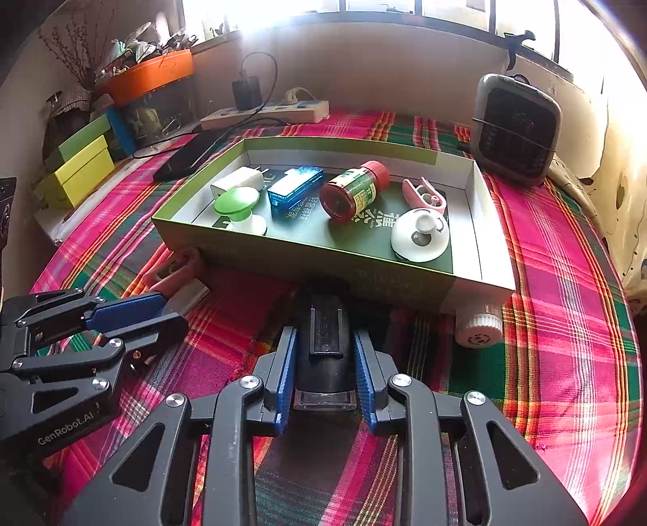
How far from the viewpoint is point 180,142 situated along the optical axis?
1.289 ft

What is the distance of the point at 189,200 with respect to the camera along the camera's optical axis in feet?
0.62

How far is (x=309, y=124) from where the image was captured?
35.3 cm

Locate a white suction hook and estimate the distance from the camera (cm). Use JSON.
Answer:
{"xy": [421, 235], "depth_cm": 14.7}

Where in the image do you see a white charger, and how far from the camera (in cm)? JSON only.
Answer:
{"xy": [237, 180], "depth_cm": 19.9}

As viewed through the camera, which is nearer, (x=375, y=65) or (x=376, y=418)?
(x=376, y=418)

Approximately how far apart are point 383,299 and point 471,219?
0.396 ft

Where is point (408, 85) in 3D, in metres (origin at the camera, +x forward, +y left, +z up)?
(0.348, -0.160, 0.346)

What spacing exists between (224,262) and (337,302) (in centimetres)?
8.8

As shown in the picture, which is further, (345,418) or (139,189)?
(139,189)

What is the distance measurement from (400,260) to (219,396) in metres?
0.13

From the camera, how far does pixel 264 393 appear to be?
7.5 cm

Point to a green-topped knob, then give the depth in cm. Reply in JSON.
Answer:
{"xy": [239, 206], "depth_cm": 15.5}

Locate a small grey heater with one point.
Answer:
(516, 130)

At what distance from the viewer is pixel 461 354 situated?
11.7cm

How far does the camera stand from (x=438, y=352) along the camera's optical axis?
12.0cm

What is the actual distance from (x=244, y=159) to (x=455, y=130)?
364 mm

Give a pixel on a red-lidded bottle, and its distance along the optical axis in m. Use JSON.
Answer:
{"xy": [354, 192], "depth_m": 0.165}

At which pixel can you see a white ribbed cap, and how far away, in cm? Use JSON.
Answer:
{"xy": [479, 330], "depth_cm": 10.4}

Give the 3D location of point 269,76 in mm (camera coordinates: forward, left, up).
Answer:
(406, 114, 421)

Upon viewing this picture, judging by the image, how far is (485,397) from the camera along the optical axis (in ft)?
0.21

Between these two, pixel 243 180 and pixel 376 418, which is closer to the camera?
pixel 376 418

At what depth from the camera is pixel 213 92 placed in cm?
45.9
